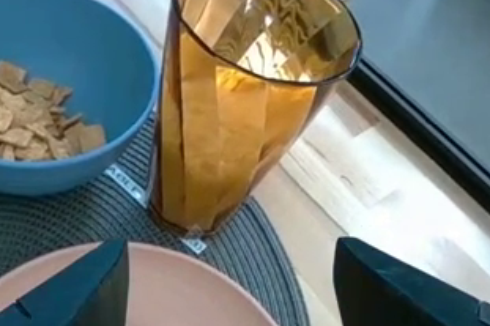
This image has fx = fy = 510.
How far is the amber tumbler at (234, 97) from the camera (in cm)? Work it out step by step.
True size ≈ 7.6 cm
Edge pixels: (162, 87), (318, 109)
Apparent size = sqrt((318 - 162)^2 + (109 - 87)^2) = 158 px
Depth = focal length * true size / apparent size = 510 * 7.6 / 158 = 24.5 cm
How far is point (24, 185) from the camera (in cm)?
27.4
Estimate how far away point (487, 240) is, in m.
0.405
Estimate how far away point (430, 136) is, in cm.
44.6
